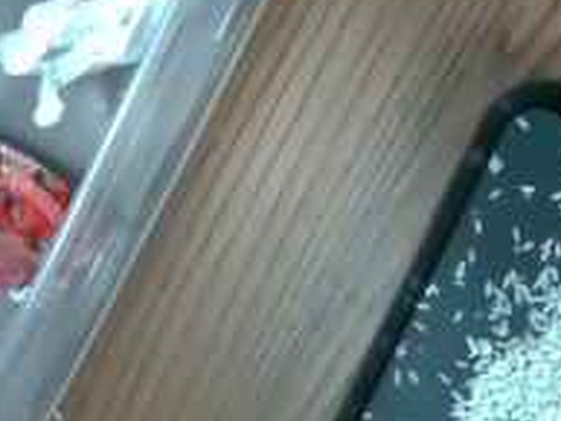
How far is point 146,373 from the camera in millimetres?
445

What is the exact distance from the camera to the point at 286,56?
0.42 meters

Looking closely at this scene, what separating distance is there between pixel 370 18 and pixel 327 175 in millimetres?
72

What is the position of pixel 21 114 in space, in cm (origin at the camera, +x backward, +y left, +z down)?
(-44.1, 12.3, -4.6)

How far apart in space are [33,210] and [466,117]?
0.20 metres

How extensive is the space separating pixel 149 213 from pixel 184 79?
0.224 feet

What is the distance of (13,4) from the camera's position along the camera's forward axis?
17.26 inches

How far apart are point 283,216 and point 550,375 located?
5.15 inches

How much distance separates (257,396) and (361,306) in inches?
2.49

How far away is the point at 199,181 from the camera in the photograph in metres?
0.43

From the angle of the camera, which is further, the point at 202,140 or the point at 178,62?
the point at 202,140

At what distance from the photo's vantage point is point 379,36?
16.25 inches

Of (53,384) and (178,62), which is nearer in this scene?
(178,62)

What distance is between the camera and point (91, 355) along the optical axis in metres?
0.45

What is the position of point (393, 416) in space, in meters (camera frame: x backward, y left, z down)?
(-0.421, -0.049, 0.088)

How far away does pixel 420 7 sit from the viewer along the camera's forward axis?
1.338 feet

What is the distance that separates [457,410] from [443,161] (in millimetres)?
106

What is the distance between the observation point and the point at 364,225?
1.378 feet

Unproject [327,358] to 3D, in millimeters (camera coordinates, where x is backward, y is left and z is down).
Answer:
(-428, -20, 64)

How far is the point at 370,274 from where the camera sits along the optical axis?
42.1 cm
